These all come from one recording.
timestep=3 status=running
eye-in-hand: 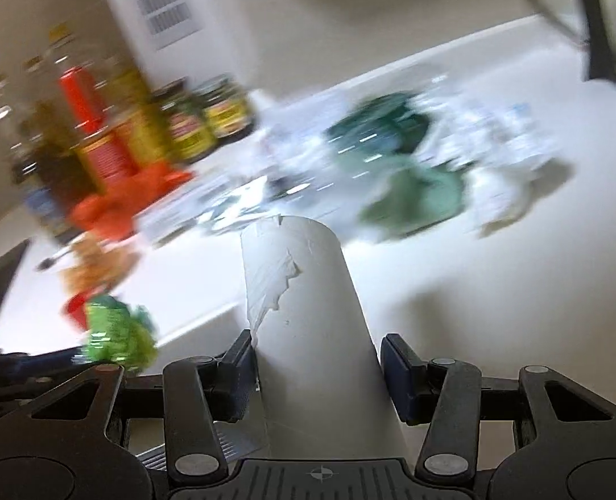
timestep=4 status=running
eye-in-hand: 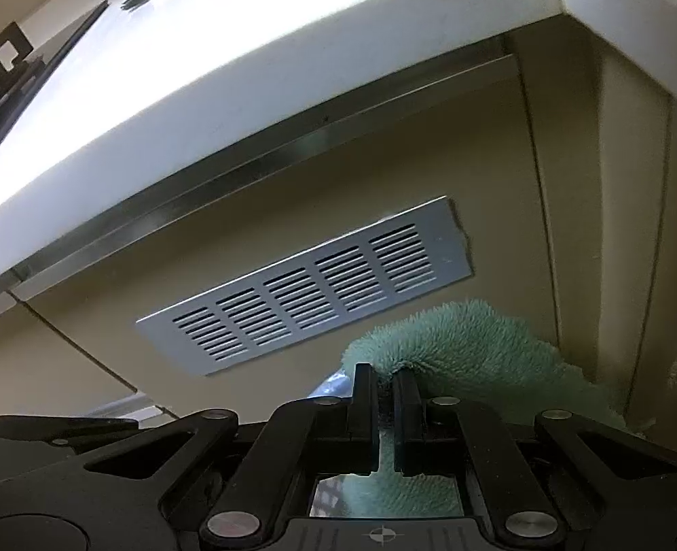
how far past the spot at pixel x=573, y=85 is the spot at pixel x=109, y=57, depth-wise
0.075 metres
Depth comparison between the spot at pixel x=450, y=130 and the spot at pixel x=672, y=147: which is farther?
The spot at pixel x=450, y=130
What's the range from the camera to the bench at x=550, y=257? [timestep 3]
0.250 metres
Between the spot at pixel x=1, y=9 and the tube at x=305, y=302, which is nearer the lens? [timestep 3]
The tube at x=305, y=302
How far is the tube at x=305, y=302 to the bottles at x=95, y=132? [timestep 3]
0.518 metres
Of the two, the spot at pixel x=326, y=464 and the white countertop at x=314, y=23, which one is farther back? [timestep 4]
The white countertop at x=314, y=23
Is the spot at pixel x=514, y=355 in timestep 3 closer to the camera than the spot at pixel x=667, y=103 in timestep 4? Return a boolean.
False
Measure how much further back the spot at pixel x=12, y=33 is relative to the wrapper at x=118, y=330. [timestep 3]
0.375 metres
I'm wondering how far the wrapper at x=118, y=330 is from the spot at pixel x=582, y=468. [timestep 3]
0.229 metres
